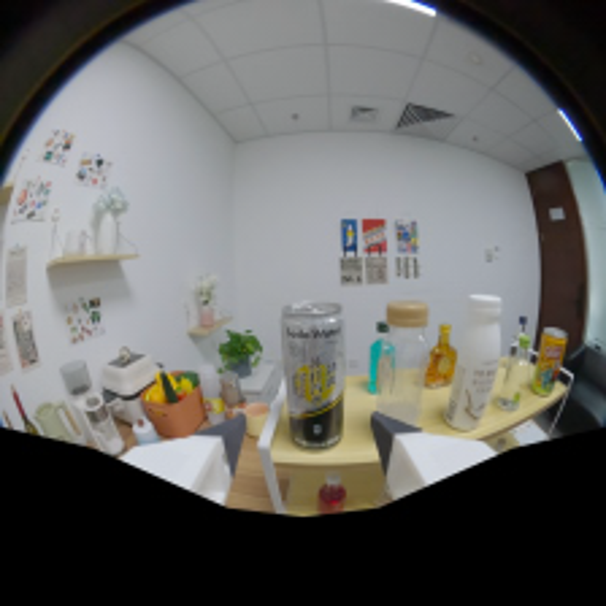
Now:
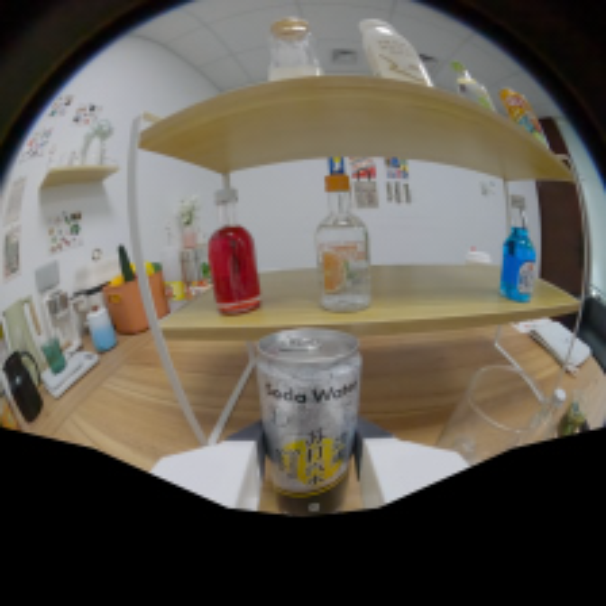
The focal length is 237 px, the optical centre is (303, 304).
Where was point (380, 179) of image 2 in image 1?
[390, 255]
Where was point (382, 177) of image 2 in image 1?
[393, 252]
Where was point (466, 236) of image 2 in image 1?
[469, 305]
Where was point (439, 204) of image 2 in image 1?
[445, 276]
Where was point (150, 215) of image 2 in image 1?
[169, 295]
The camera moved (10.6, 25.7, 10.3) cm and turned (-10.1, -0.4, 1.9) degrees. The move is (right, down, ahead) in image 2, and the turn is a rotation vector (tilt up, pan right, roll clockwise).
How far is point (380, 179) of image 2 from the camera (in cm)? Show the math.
Same point in image 1: (390, 255)
Lens distortion: too large to triangulate
Estimated depth ~ 168.0 cm
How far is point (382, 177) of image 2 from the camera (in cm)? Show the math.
Same point in image 1: (393, 252)
Lens distortion: too large to triangulate
Estimated depth ~ 166.8 cm
